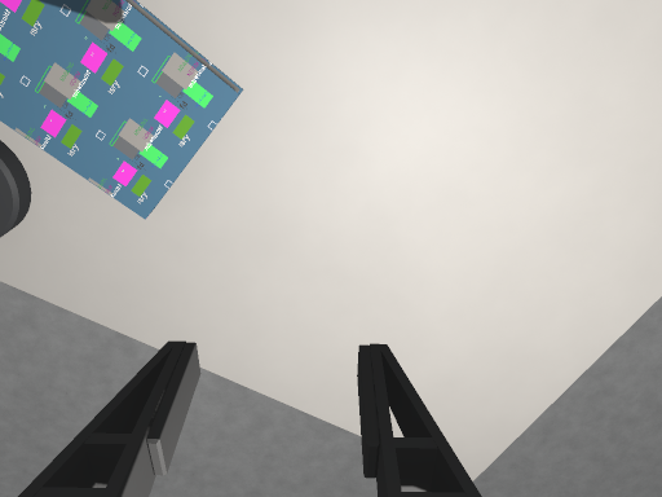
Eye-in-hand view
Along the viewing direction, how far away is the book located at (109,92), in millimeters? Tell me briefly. Estimated at 325 mm.
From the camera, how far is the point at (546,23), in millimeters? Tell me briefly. That's 338 mm.
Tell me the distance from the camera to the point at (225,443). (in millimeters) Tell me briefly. I'd say 1747 mm.
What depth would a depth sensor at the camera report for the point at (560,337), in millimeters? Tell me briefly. It's 454 mm away.
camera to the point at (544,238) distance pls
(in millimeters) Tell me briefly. 409 mm from the camera.
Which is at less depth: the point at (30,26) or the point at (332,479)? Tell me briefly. That would be the point at (30,26).
